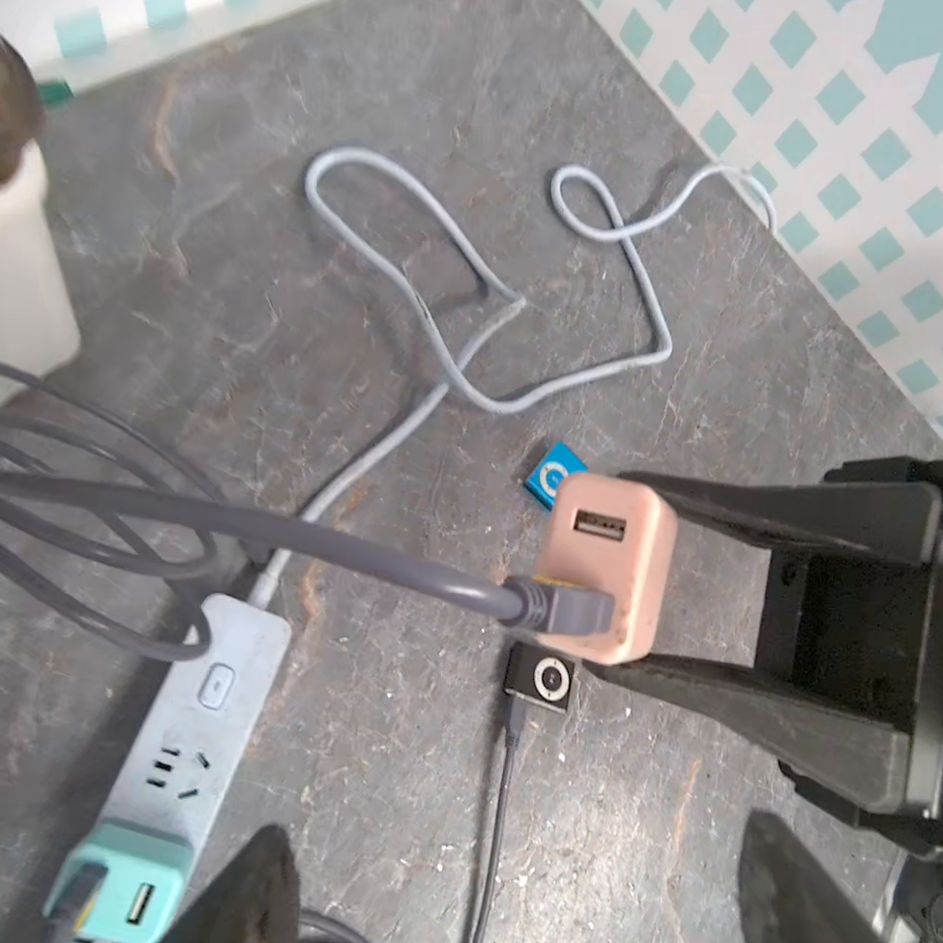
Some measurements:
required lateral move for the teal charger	Left
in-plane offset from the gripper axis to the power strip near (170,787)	15 cm left, 15 cm down
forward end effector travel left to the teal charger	9 cm
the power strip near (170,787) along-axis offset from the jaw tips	14 cm
